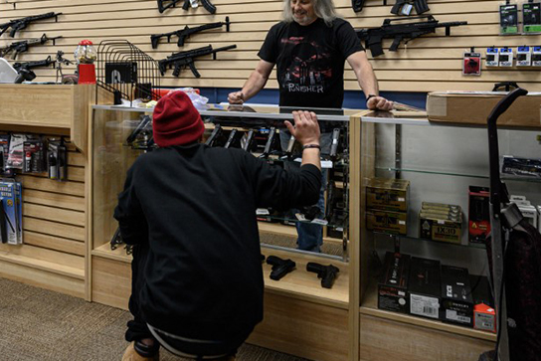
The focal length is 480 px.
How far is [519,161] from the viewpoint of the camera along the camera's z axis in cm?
208

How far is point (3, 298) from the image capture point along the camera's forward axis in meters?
2.77

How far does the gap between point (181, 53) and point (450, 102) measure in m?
2.74

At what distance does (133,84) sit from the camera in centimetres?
288

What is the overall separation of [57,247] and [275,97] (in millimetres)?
2008

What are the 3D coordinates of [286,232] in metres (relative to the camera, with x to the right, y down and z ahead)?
(0.08, 0.27, 2.55)

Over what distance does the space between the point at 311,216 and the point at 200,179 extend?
0.92m

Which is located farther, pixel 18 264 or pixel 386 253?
pixel 18 264

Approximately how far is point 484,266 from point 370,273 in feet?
1.62

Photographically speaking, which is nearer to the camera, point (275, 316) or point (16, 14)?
point (275, 316)

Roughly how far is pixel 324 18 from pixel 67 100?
4.94ft

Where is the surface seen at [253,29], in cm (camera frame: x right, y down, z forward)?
(-15, -123, 383)

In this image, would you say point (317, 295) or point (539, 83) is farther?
point (539, 83)

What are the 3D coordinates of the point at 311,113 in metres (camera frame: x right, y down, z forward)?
(0.17, -0.28, 2.01)

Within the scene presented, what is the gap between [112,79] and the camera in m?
2.74

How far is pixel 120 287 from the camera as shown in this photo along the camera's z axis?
2676 mm

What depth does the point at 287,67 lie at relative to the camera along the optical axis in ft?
9.33

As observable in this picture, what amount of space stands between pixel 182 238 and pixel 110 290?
1389mm

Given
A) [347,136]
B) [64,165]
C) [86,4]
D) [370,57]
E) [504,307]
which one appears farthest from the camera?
[86,4]

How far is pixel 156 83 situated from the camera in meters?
4.24

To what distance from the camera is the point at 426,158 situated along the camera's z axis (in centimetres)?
224

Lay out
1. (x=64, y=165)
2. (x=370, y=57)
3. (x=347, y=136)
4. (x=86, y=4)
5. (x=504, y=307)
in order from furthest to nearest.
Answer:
(x=86, y=4)
(x=370, y=57)
(x=64, y=165)
(x=347, y=136)
(x=504, y=307)

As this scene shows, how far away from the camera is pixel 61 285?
2.87m
